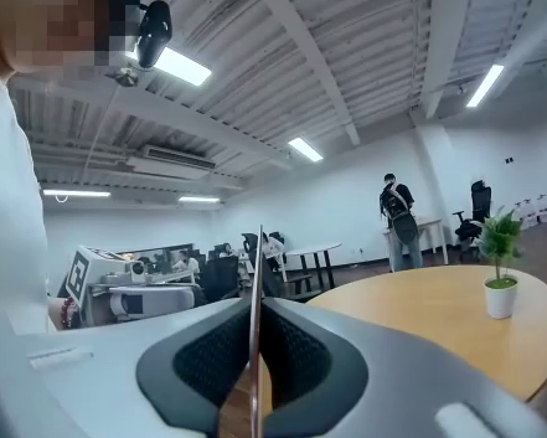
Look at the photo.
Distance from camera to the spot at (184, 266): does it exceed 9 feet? Yes
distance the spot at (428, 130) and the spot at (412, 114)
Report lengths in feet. 1.6 feet
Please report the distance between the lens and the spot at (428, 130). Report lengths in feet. 9.8 feet
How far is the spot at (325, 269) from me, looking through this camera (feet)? 13.7 feet
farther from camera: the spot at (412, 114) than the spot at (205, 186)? No
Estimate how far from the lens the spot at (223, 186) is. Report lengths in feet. 16.1 feet
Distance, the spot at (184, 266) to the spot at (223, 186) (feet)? 7.8 feet
